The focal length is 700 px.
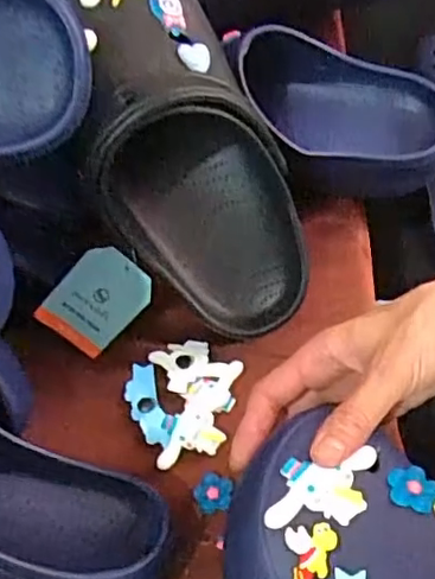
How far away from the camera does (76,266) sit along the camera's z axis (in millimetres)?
470

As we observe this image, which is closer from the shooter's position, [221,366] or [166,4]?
[166,4]

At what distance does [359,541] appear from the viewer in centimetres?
29.9

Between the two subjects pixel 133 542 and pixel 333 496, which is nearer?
pixel 333 496

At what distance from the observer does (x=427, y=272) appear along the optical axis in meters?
0.69

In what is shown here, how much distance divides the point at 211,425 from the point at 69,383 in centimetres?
11.5

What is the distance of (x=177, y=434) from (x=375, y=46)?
1.653 ft

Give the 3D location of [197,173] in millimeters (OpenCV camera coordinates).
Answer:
(-11, -71, 456)

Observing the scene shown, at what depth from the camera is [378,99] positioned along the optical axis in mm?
526

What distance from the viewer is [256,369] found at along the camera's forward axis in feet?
1.55

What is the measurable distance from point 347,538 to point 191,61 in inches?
10.28

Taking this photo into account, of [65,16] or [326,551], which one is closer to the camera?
[326,551]

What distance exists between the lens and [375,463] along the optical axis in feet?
1.07

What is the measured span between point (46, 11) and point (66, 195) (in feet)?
0.38

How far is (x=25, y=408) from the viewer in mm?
445

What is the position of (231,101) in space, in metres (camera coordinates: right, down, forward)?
(0.009, -0.098, 0.387)

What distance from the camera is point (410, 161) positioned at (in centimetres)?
48.8

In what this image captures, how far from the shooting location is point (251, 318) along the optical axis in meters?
0.47

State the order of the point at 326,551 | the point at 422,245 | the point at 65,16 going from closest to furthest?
the point at 326,551 → the point at 65,16 → the point at 422,245

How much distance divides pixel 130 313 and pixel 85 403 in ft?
0.24

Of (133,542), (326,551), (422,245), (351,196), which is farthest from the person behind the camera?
(422,245)

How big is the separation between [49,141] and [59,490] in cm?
20.0

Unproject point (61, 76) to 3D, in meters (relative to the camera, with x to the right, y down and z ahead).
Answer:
(-0.072, -0.098, 0.356)
